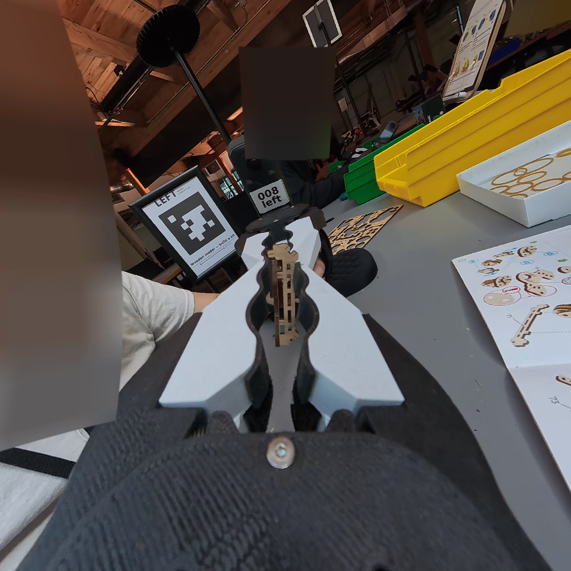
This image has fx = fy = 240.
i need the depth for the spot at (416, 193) 41.4 centimeters
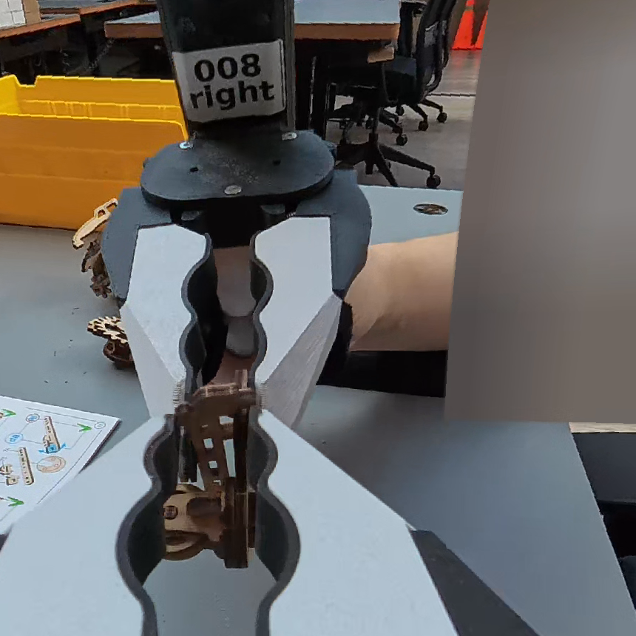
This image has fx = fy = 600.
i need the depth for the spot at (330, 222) 21.9 centimeters
